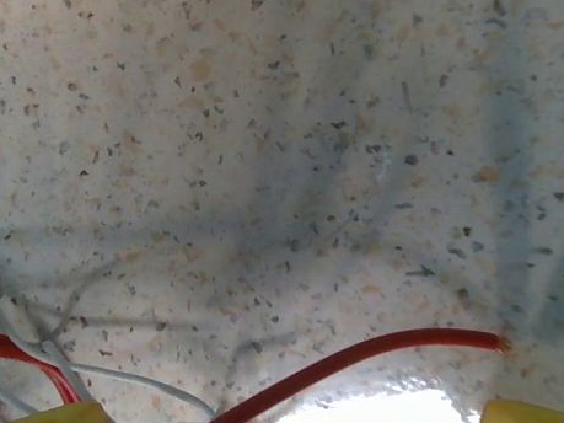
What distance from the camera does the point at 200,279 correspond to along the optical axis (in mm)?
113

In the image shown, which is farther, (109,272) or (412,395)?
(109,272)

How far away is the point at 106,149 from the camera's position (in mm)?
116

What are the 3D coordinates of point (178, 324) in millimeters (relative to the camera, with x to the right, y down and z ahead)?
(-26, 28, 118)

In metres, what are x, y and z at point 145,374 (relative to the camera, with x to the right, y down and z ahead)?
(-0.036, 0.043, 0.124)

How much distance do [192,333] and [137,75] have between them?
6.2 cm

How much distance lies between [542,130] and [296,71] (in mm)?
47

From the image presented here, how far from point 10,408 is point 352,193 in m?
0.125

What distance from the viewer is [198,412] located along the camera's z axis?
0.396ft

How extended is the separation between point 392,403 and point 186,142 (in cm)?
7.4

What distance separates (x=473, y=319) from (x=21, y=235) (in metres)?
0.115

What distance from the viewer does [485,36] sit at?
0.283ft

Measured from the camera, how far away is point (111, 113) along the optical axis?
0.114 m

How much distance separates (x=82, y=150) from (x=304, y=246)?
0.195ft

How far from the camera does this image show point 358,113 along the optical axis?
0.096 meters

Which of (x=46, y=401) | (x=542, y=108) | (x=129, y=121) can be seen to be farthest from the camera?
(x=46, y=401)

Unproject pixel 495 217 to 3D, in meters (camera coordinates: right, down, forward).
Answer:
(0.040, 0.001, 0.090)

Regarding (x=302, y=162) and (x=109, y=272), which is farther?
(x=109, y=272)

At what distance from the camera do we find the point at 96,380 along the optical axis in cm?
13.0

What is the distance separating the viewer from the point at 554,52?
0.273 ft

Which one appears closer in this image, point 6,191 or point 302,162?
point 302,162

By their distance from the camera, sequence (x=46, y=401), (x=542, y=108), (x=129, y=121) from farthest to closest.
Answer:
(x=46, y=401) → (x=129, y=121) → (x=542, y=108)

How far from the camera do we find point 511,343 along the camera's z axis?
9.3 centimetres
